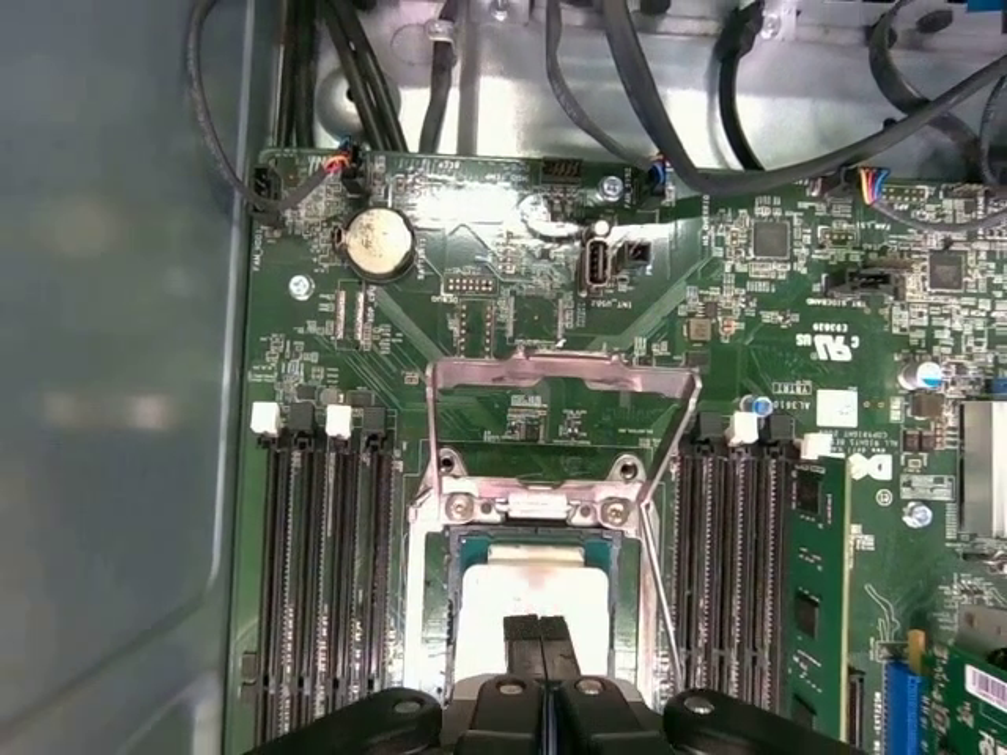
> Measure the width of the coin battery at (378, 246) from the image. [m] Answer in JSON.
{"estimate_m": 0.022}
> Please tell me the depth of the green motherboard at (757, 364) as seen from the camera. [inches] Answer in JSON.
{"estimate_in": 7.7}
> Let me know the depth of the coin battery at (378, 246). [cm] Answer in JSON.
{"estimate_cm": 18.7}
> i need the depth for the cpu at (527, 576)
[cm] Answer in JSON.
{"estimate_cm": 18.1}
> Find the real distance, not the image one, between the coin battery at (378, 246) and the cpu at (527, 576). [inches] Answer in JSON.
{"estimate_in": 4.2}
